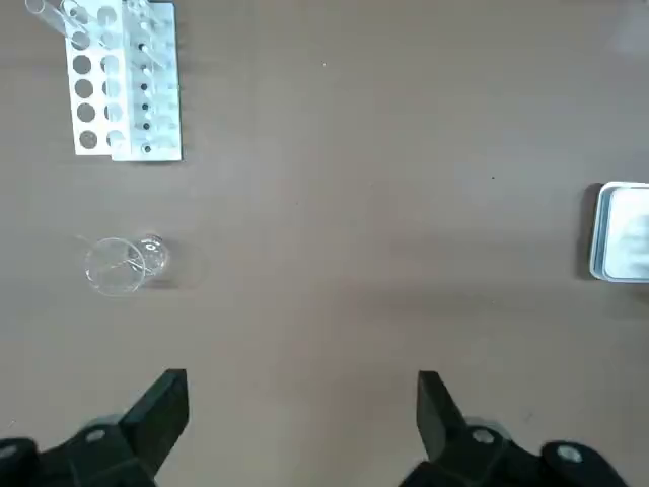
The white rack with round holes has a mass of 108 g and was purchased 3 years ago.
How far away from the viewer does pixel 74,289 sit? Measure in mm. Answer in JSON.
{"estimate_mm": 605}
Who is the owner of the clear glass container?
The photo cannot show that.
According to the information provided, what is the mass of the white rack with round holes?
108 g
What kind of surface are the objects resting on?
They are resting on a smooth, plain, greyish-brown surface.
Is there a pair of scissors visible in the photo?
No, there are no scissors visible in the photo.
